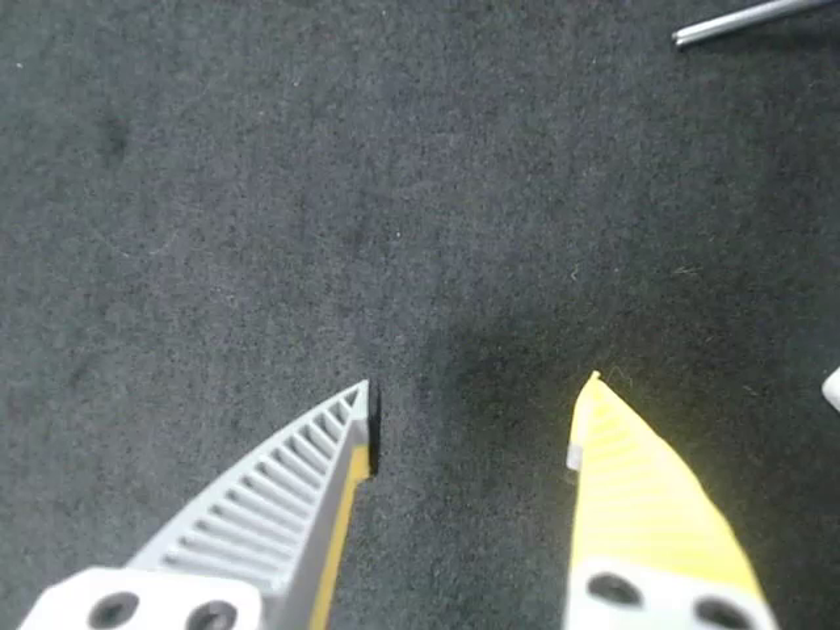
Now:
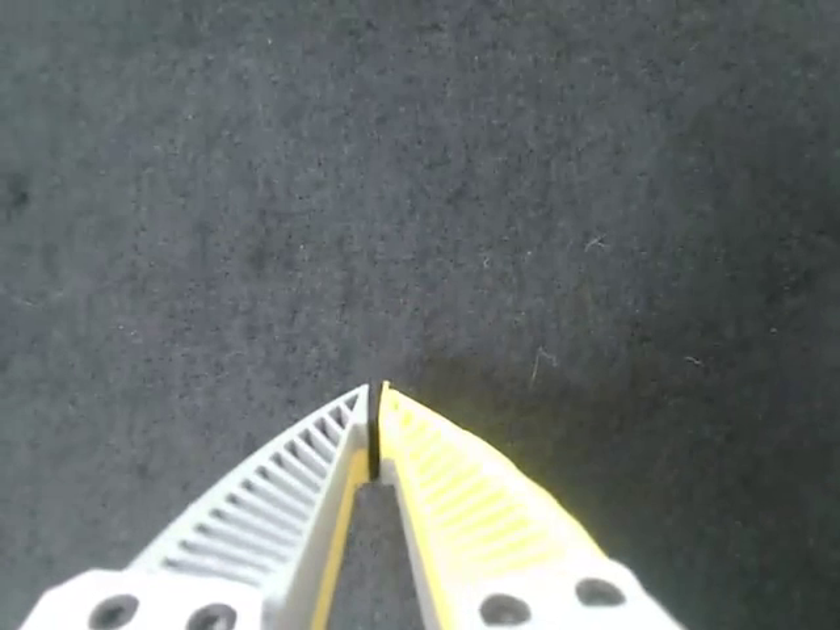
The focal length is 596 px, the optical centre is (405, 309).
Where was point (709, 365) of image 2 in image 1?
[763, 395]
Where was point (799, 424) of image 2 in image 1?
[830, 456]
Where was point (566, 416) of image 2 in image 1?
hidden
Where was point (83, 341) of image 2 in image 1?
[180, 299]
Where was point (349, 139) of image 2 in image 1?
[456, 131]
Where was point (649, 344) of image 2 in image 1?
[713, 370]
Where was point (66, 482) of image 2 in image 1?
[161, 426]
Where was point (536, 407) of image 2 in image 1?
hidden
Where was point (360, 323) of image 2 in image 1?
[447, 316]
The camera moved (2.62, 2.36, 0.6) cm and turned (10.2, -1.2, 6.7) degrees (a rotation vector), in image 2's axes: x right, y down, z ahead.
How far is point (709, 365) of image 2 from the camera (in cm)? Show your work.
In image 1: (763, 395)
Lens distortion: small
With the camera's turn undone = (763, 395) rotated by (-10.2, 1.2, -6.7) degrees = (808, 463)
Shift in x = 808 - 709 = 99 px
Pixels from centre = 808 - 405 = 403 px
Depth = (focal length * move right - pixels from centre * move ahead) / shift = (596 * 2.62 - 403 * 0.6) / 99 = (1561.52 - 241.8) / 99 = 1319.72 / 99 = 13.3 cm
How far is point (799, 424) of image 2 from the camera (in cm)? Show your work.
In image 1: (830, 456)
Lens distortion: small
With the camera's turn undone = (830, 456) rotated by (-10.2, 1.2, -6.7) degrees = (895, 521)
Shift in y = 521 - 424 = 97 px
Pixels from centre = 521 - 309 = 212 px
Depth = (focal length * move down - pixels from centre * move ahead) / shift = (596 * 2.36 - 212 * 0.6) / 97 = (1406.56 - 127.2) / 97 = 1279.36 / 97 = 13.2 cm
